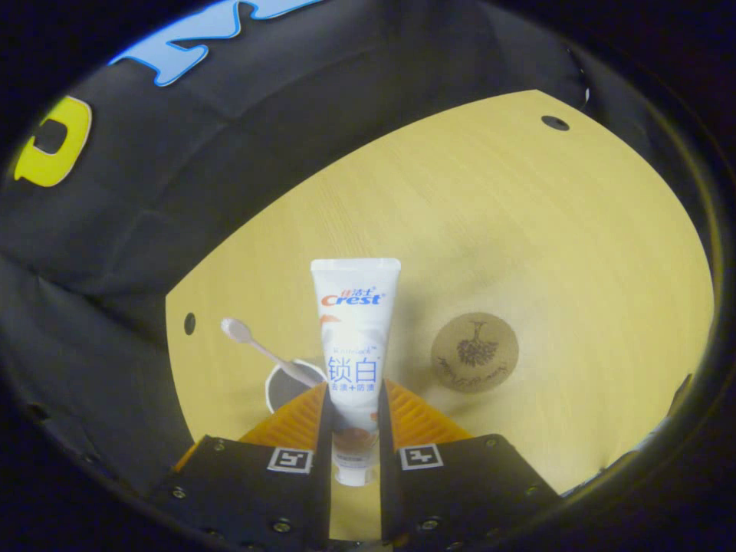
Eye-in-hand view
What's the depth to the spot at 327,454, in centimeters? 7.6 centimeters
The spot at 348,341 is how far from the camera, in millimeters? 112 millimeters
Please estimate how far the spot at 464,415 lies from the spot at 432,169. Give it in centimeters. 34.6 centimeters
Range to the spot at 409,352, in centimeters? 23.6 centimeters
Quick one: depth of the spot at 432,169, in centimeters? 31.0 centimeters
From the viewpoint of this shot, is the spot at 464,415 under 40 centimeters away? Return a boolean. true
